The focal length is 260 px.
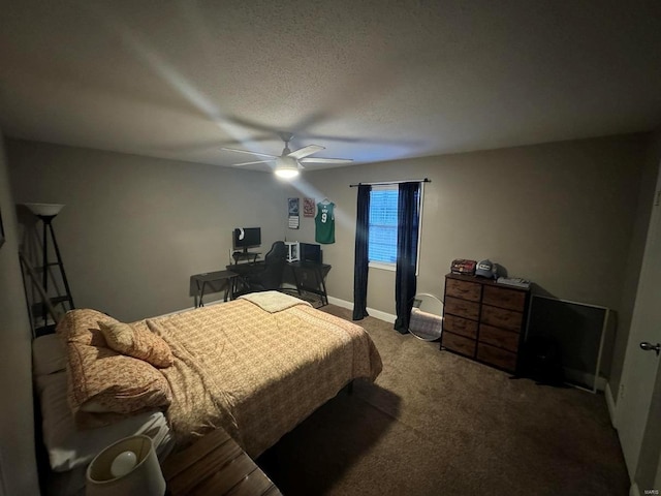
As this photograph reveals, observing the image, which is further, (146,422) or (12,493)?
(146,422)

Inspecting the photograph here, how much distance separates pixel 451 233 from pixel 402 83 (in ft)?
7.60

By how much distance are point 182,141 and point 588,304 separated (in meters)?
4.29

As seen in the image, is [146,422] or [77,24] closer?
[77,24]

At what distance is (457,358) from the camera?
3035 mm

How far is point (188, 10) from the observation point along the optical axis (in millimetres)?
904

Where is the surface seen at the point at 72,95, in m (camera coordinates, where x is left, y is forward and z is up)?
(1.58, 1.62, 0.94)

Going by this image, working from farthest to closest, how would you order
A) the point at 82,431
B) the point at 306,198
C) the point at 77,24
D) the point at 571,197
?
1. the point at 306,198
2. the point at 571,197
3. the point at 82,431
4. the point at 77,24

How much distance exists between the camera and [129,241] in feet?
11.5

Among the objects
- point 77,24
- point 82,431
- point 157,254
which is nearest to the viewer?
point 77,24

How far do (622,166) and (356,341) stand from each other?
2.74 meters

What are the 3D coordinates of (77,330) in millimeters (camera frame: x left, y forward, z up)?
(1614, 1686, -525)

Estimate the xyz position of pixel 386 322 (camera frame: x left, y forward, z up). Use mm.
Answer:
(-850, 3982, -1131)

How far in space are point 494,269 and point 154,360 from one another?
323 centimetres

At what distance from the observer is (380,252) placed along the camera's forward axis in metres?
4.08

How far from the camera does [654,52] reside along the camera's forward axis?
109 centimetres

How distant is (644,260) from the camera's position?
6.30ft

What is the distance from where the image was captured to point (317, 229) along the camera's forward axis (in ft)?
15.5

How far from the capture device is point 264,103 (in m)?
1.70

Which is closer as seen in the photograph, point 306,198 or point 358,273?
point 358,273

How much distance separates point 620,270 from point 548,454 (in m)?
1.72

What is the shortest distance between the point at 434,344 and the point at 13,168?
5.04 meters

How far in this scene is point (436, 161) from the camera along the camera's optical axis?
332 centimetres
